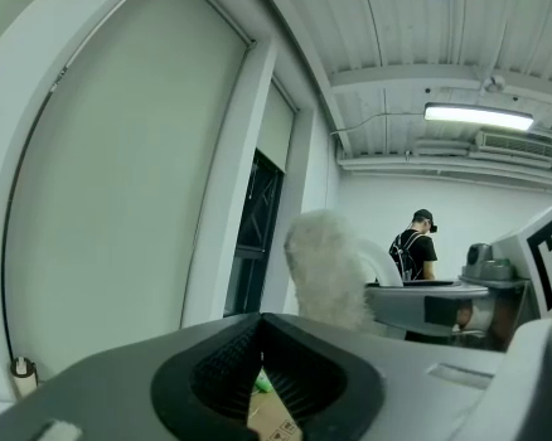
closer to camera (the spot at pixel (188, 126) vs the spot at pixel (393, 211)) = spot at pixel (188, 126)
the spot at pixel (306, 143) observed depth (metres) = 1.77
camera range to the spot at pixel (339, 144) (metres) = 2.77
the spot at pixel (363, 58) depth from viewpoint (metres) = 1.39
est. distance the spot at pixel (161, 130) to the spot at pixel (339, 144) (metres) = 2.65
